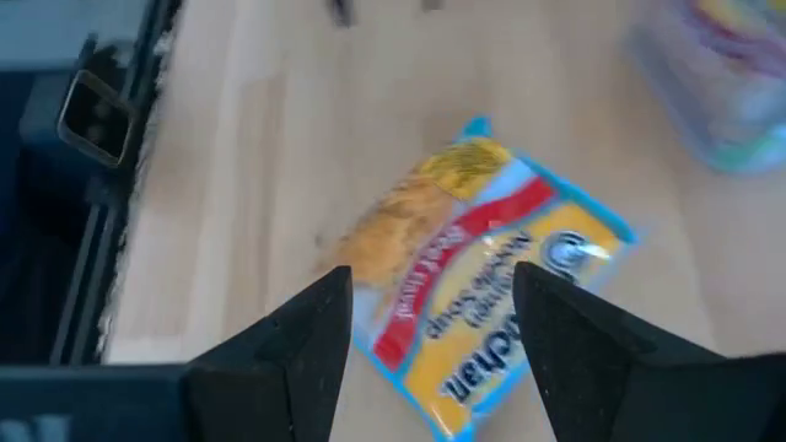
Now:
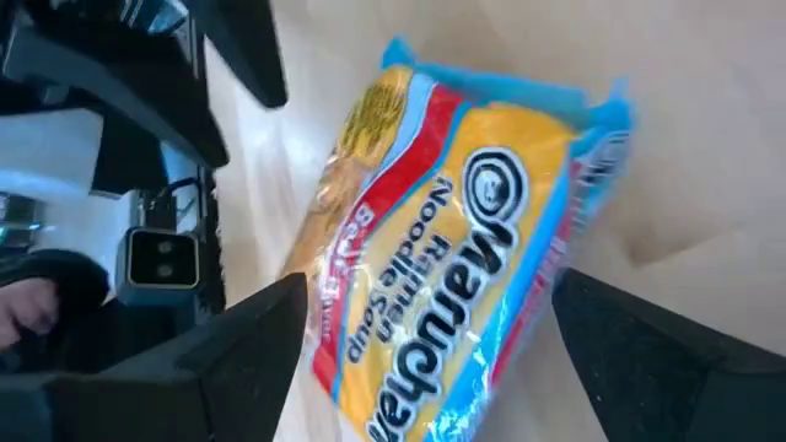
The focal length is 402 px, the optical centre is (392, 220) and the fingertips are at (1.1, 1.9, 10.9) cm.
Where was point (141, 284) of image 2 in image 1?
[74, 134]
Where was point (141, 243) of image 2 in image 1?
[81, 97]
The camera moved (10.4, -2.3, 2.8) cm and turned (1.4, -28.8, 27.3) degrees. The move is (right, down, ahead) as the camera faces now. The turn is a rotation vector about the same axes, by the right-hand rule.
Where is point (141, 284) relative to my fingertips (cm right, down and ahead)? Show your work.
Match in image 1: (74, 134)
Lens distortion: small
Corrected for the turn = (74, 134) rotated by (-1.4, 28.8, -27.3) degrees = (318, 242)
Shift in x = 318 - 141 = 177 px
Pixels from centre = 318 - 392 = -74 px
Depth = (focal length * move right - pixels from centre * move ahead) / shift = (402 * 10.4 - (-74) * 2.8) / 177 = (4180.8 - (-207.2)) / 177 = 4388 / 177 = 24.8 cm
Right of the camera = (x - centre x) * depth / focal length = (141 - 392) * 24.8 / 402 = -15.5 cm
Down from the camera = (y - centre y) * depth / focal length = (284 - 220) * 24.8 / 402 = 3.9 cm
Offset = (right, down, depth) - fingertips = (-15.5, 3.9, 24.8) - (1.1, 1.9, 10.9) = (-16.6, 2.0, 13.9) cm
Between the fingers? no
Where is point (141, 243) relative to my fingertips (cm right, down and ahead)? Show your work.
Match in image 1: (81, 97)
Lens distortion: small
Corrected for the turn = (81, 97) rotated by (-1.4, 28.8, -27.3) degrees = (310, 213)
Shift in x = 310 - 141 = 169 px
Pixels from centre = 310 - 392 = -82 px
Depth = (focal length * move right - pixels from centre * move ahead) / shift = (402 * 10.4 - (-82) * 2.8) / 169 = (4180.8 - (-229.6)) / 169 = 4410.4 / 169 = 26.1 cm
Right of the camera = (x - centre x) * depth / focal length = (141 - 392) * 26.1 / 402 = -16.3 cm
Down from the camera = (y - centre y) * depth / focal length = (243 - 220) * 26.1 / 402 = 1.5 cm
Offset = (right, down, depth) - fingertips = (-16.3, 1.5, 26.1) - (1.1, 1.9, 10.9) = (-17.4, -0.4, 15.2) cm
Between the fingers? no
